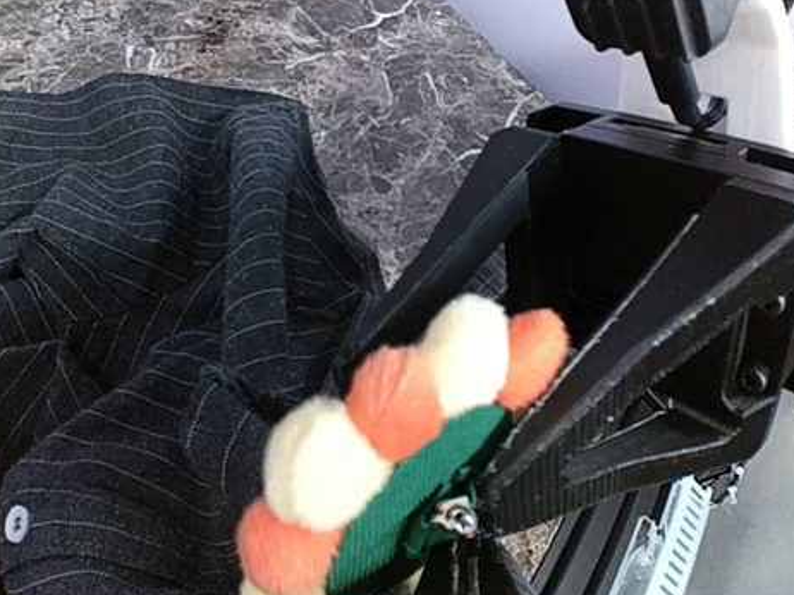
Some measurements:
Does the part of the dark pinstriped garment @ x=133, y=274 fall inside the left half of the frame?
Answer: Yes
Would the dark pinstriped garment @ x=133, y=274 get closer to the centre if the camera's view shifted right?
Answer: No
If I add a logo on one half, which half makes it overlap the small white button @ x=19, y=515, left or right?
Answer: Left
After a vertical cut through the gripper's center, which piece, left or right, should I keep to get rid of the small white button @ x=19, y=515?
Answer: Right
